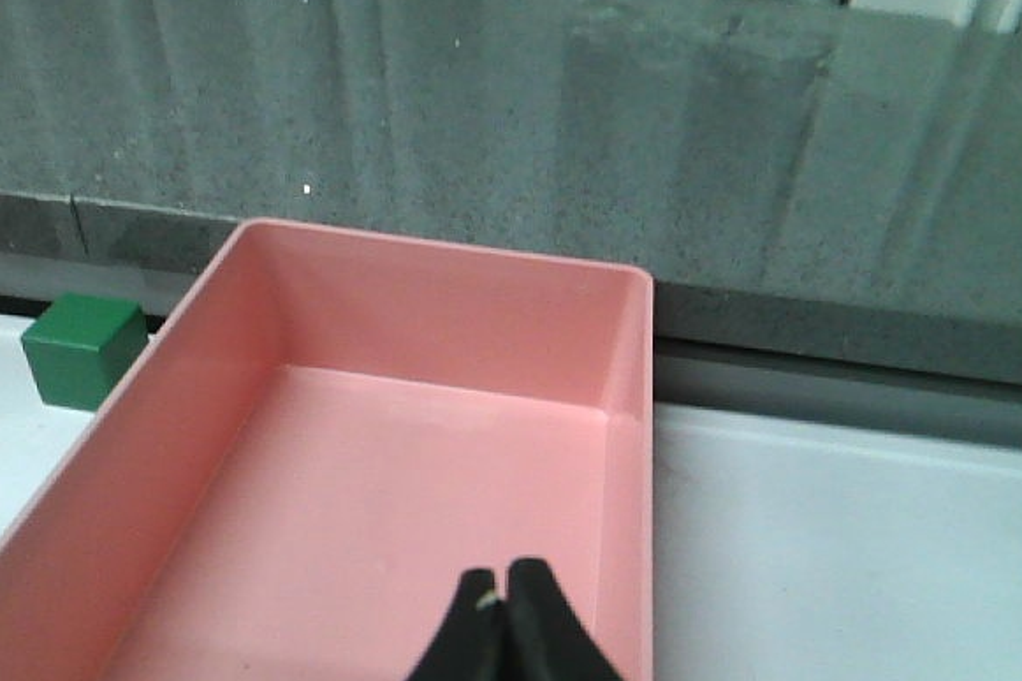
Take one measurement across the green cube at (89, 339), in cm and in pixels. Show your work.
Actual size ≈ 7.2 cm
Edge pixels: (38, 391), (128, 301)
Size in pixels = √((128 - 38)² + (391 - 301)²) = 127 px
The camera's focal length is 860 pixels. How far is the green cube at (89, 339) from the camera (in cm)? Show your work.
Distance from the camera = focal length × actual size / size in pixels = 860 × 7.2 / 127 = 48.8 cm
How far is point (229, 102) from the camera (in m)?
0.653
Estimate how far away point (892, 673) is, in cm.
41.2
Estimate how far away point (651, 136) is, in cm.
66.9
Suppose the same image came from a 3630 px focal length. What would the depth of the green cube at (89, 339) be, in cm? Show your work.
Distance from the camera = focal length × actual size / size in pixels = 3630 × 7.2 / 127 = 205.8 cm
